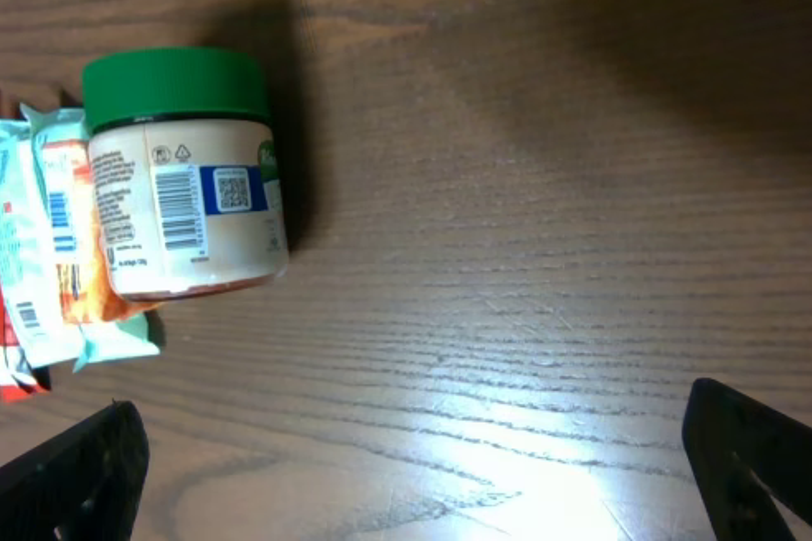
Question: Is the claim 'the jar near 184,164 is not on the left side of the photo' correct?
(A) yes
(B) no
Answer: B

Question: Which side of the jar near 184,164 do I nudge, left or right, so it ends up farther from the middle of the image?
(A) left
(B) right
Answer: B

